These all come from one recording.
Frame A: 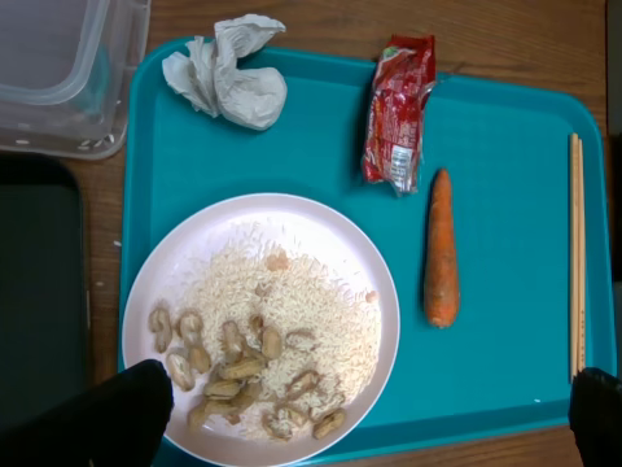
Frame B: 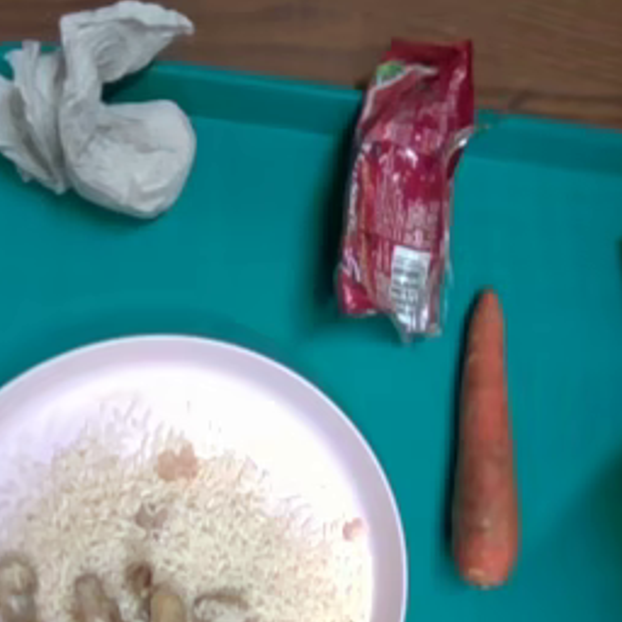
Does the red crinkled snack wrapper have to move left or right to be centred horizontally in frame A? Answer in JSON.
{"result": "left"}
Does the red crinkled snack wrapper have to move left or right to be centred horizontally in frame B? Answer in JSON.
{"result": "left"}
